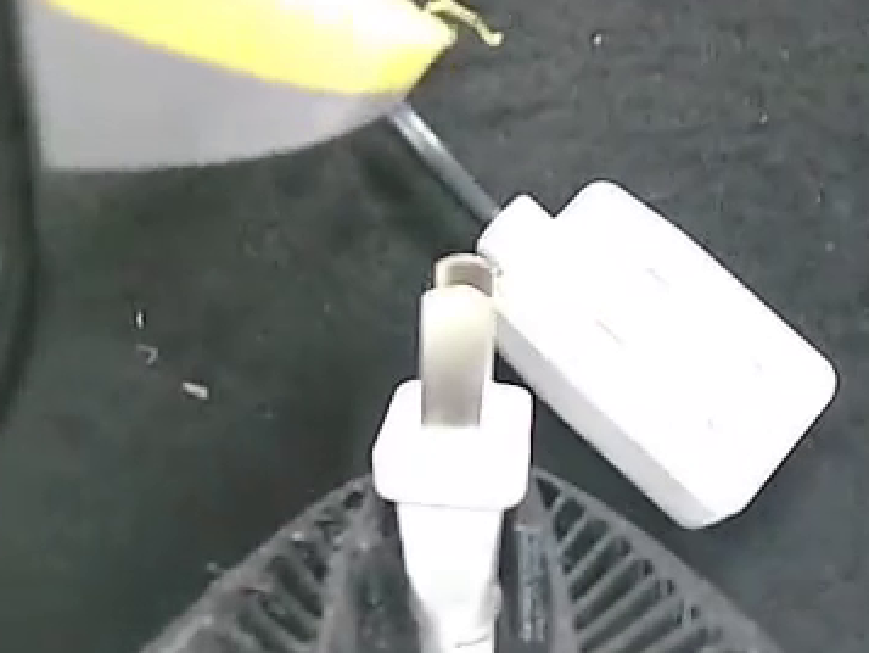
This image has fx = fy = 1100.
A grasp on the white outlet socket requires a jaw opening of about 3.2 centimeters.
The nearer to the camera, of the white two-prong plug and the white outlet socket, is the white two-prong plug.
The estimated length of the white outlet socket is 5.4 centimeters.
